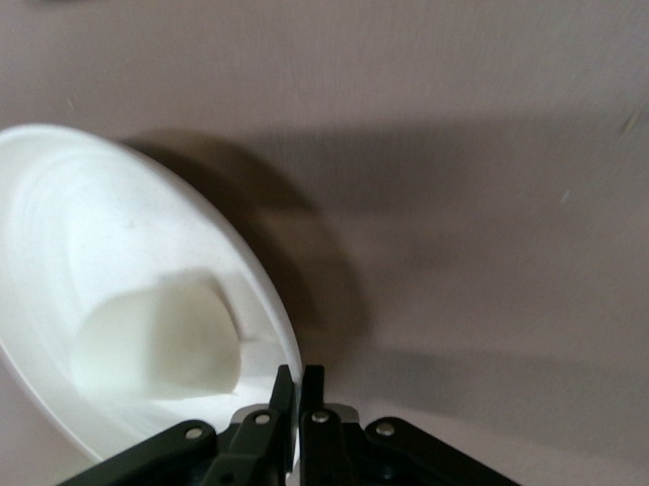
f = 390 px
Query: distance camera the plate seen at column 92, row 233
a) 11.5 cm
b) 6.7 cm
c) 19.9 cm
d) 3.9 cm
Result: c
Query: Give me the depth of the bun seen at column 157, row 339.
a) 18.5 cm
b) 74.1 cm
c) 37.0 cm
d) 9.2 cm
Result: a
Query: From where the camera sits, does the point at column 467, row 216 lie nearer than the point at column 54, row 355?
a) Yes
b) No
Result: a
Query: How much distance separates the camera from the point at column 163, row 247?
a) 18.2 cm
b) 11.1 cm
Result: a
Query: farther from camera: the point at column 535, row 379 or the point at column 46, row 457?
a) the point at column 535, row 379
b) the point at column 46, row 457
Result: b
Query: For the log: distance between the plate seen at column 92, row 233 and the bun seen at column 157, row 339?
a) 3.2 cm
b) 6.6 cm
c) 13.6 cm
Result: b
